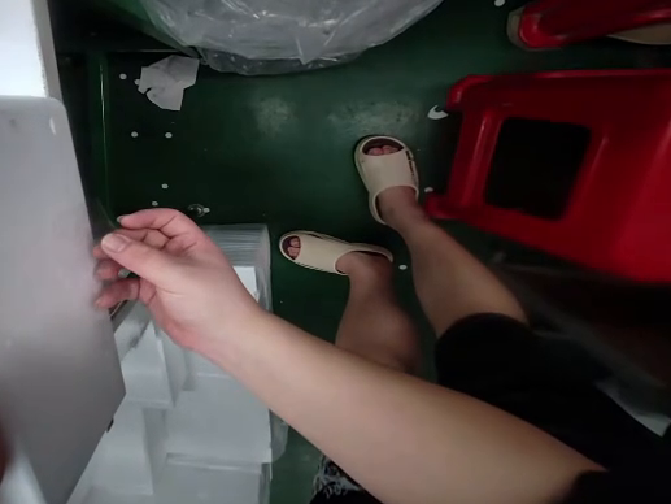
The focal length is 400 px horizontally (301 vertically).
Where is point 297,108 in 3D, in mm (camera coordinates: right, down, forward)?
(-85, -438, 904)

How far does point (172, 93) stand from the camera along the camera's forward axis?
0.827 metres

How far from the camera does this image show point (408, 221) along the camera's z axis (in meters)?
0.894

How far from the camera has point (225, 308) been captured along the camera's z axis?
10.07 inches

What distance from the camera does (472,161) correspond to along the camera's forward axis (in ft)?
2.855

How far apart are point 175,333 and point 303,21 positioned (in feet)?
1.801

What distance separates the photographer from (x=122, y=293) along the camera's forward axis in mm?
275

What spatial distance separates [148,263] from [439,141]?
884 mm

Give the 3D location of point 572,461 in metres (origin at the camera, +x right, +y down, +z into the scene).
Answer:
(0.123, 0.153, 0.297)

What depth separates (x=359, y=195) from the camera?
1030 mm

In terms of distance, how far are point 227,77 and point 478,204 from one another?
633 millimetres

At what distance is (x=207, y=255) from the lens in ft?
0.908

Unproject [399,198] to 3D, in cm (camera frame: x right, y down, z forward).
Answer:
(12.5, -15.4, 92.0)

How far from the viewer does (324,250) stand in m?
1.037

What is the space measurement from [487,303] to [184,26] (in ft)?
2.264

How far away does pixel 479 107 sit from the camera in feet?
2.759

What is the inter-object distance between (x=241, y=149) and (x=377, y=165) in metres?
0.317
